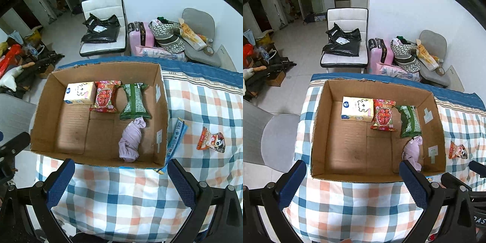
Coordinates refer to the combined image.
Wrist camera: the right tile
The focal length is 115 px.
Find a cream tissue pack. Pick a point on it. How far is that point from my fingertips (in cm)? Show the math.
Where the fingertips would meet: at (351, 157), depth ≈ 13.1 cm
Cream tissue pack: at (357, 111), depth ≈ 32.4 cm
Ahead = object depth - fingertip depth = 32.4 - 13.1 = 19.3 cm
Right of the fingertips ≈ 1.8 cm
Down from the fingertips ≈ -7.9 cm
Total distance = √(ahead² + right² + down²) = √(19.3² + 1.8² + (-7.9)²) = 20.9 cm
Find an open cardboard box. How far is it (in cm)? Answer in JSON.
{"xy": [321, 119], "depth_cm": 28.6}
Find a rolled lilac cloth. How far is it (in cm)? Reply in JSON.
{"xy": [412, 151], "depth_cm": 29.0}
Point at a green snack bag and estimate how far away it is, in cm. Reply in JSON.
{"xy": [409, 121], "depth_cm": 31.6}
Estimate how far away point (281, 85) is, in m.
1.343
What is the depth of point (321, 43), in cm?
164.9
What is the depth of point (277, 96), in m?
1.290
